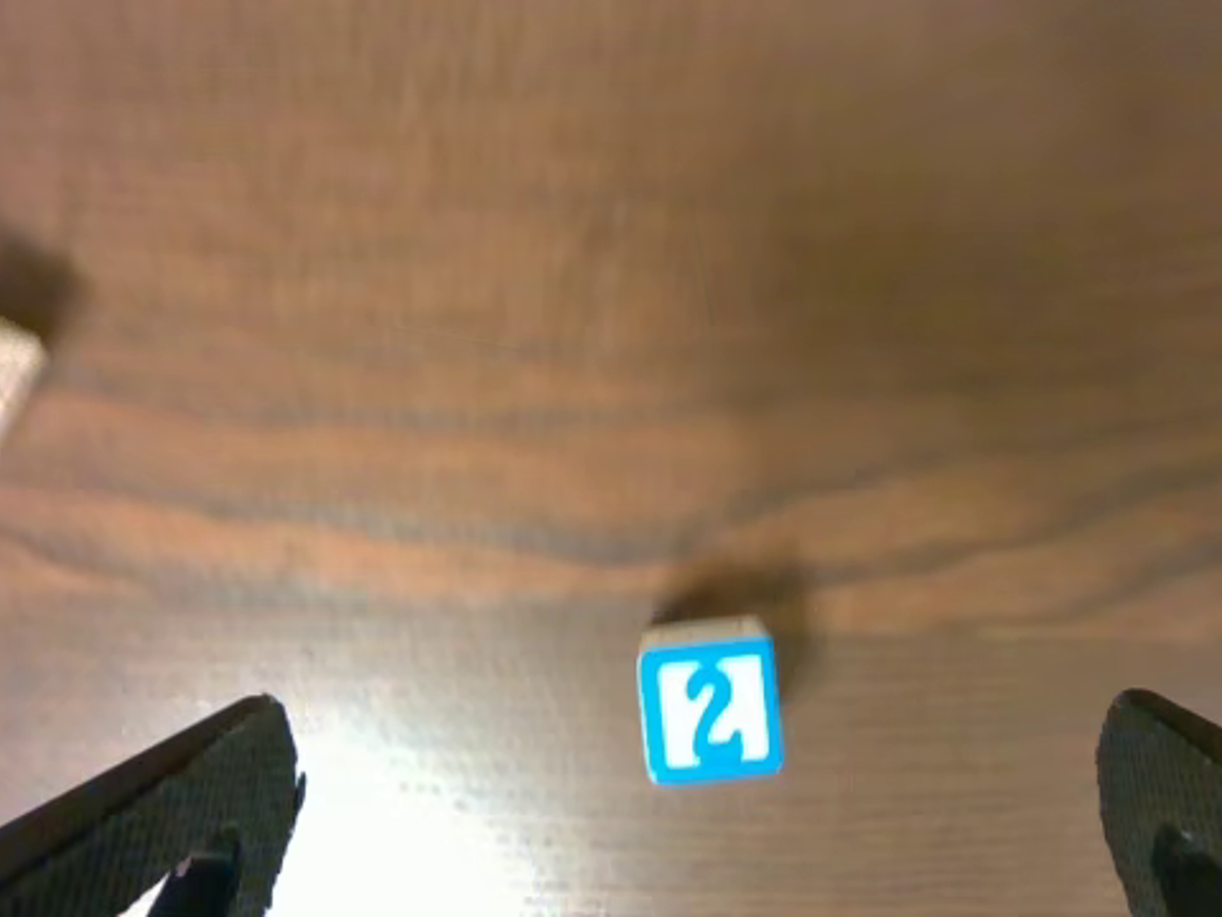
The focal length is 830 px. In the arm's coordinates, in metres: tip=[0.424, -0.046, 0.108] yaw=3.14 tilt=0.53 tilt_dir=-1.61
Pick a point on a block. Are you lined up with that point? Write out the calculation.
Block: at (706, 663)
Spot straight below the gripper: (677, 652)
Error right in the picture ≈ 0.006 m
Error up in the picture ≈ -0.002 m
Picture right, in the arm's axes = (cos(yaw), sin(yaw)) = (cos(3.14), sin(3.14)) = (-1.000, 0.002)
Picture up, in the arm's axes = (-sin(yaw), cos(yaw)) = (-0.002, -1.000)
Move = error right × picture right + error up × picture up = 0.006 × (-1.000, 0.002) + (-0.002) × (-0.002, -1.000) = (-0.006, 0.002) m
Target = tip + move = (0.424, -0.046) + (-0.006, 0.002) = (0.418, -0.044) m
Length of the move = √((-0.006)² + 0.002²) = 0.006 m
Lined up (within 0.02 m)? 0.006 < 0.02, so yes
